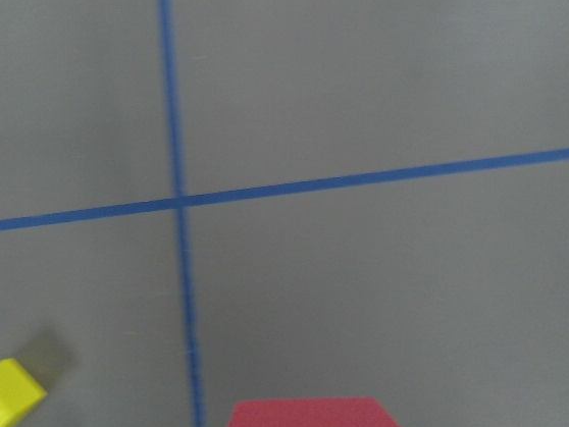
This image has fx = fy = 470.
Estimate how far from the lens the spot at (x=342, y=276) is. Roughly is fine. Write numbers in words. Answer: Forty-one centimetres
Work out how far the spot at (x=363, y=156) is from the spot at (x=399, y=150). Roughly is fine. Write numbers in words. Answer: Three centimetres
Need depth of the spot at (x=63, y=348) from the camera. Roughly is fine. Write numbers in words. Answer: Forty-one centimetres
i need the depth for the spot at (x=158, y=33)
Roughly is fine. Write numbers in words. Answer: Forty-one centimetres
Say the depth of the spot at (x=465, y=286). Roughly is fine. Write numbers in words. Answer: Forty-one centimetres
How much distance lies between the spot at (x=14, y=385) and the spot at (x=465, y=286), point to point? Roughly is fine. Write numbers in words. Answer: Thirty-eight centimetres
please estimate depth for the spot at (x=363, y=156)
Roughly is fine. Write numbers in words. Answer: Forty-one centimetres
